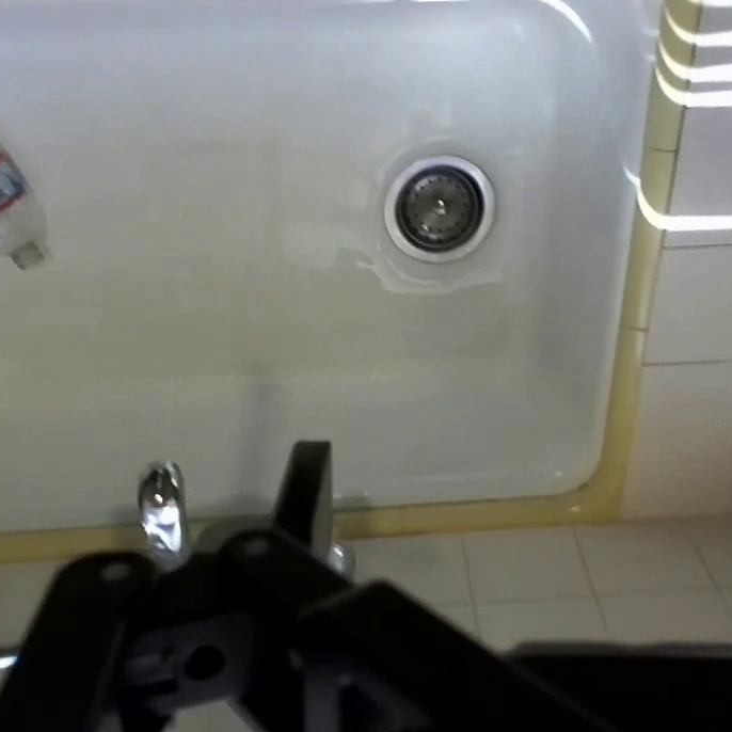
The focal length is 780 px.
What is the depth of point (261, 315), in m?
0.801
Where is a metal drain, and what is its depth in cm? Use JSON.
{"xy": [439, 204], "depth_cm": 75.5}
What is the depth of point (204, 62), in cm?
66.7
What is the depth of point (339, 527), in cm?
77.0
